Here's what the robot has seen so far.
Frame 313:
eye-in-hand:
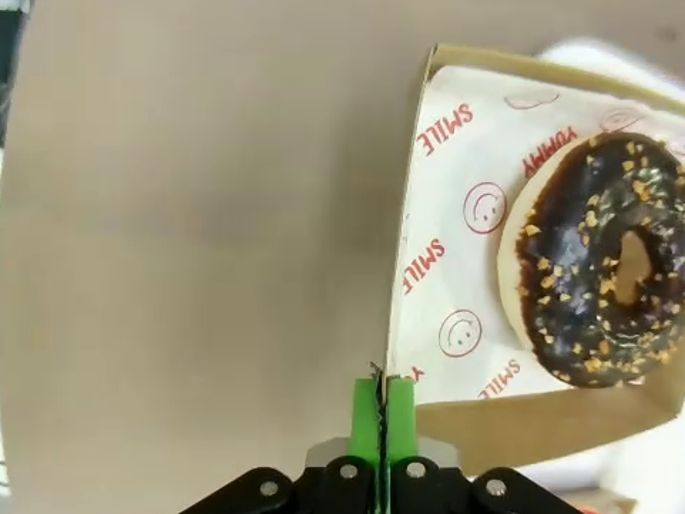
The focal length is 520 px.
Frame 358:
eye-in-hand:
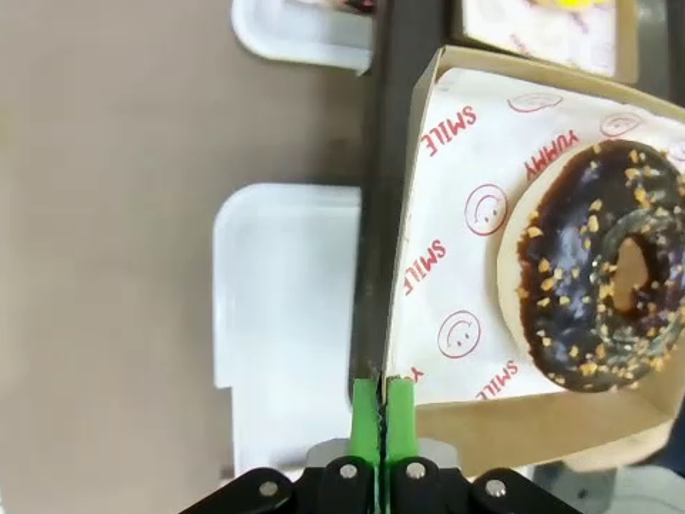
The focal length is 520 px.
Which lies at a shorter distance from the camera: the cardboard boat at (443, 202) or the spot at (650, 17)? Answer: the cardboard boat at (443, 202)
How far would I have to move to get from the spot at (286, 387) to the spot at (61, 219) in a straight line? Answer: 26.4 centimetres
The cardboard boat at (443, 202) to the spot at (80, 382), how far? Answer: 42.0 centimetres
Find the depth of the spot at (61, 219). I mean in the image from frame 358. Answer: 41.9 centimetres
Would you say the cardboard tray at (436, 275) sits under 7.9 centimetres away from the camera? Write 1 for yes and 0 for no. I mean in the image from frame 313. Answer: 0
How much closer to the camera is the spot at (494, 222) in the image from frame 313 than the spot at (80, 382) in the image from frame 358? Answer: 27.9 centimetres
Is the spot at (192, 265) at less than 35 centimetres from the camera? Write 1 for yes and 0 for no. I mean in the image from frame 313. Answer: 1
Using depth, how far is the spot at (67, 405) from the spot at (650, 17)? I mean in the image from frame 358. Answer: 60.5 centimetres
